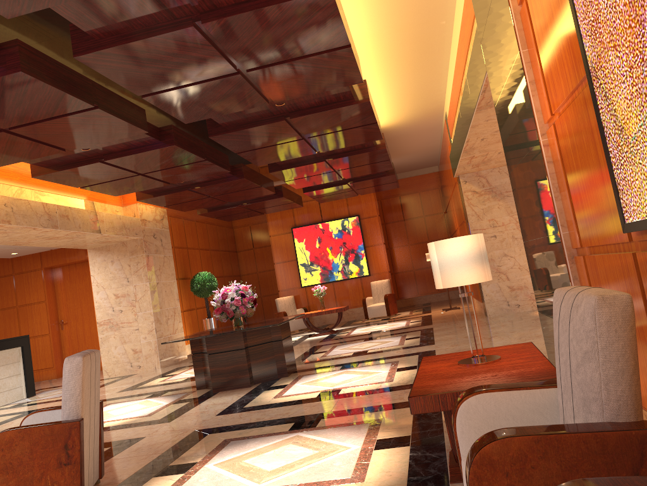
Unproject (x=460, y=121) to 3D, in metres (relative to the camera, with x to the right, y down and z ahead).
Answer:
(1.92, -1.38, 7.86)

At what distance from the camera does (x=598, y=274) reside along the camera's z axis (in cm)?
304

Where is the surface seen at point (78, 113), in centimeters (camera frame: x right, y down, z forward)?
(-252, -110, 576)

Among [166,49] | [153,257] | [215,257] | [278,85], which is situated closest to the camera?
[166,49]

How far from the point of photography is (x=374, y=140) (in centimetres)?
915

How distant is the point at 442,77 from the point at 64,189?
693 cm

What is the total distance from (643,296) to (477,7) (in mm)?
3161

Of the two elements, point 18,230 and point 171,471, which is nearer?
point 171,471

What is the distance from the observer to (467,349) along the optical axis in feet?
23.5

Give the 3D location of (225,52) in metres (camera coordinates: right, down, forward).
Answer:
(-0.87, -1.50, 5.01)

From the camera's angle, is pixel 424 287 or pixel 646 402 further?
pixel 424 287

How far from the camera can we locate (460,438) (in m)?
2.29

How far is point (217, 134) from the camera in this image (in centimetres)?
736

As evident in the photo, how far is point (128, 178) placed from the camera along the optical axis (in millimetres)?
8779

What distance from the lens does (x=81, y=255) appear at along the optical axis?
44.3 feet

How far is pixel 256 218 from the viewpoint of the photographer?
1865 cm

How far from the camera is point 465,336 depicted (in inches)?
332

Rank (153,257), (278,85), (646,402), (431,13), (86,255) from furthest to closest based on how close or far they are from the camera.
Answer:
(86,255) > (153,257) > (431,13) > (278,85) > (646,402)

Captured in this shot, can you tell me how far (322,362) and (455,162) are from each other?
4242 millimetres

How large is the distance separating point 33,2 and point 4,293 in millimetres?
12177

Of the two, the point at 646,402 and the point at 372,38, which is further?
the point at 372,38

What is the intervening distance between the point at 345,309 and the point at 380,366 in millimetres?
5656

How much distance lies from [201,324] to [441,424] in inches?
453
